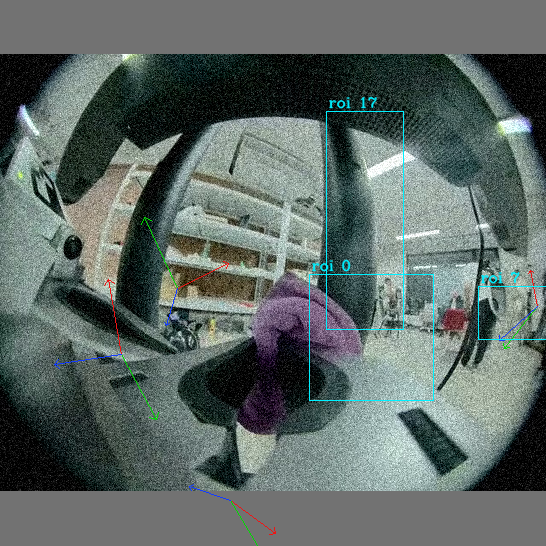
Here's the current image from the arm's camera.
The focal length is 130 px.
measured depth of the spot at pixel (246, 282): 2.05 metres
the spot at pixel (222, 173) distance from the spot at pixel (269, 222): 1.19 metres
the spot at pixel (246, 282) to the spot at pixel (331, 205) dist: 2.00 metres
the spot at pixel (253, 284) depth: 2.10 metres
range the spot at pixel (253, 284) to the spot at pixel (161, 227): 2.01 metres
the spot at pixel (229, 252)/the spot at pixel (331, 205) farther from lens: the spot at pixel (229, 252)
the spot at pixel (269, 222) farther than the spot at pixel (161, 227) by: 1.93 metres
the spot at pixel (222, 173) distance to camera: 1.77 metres
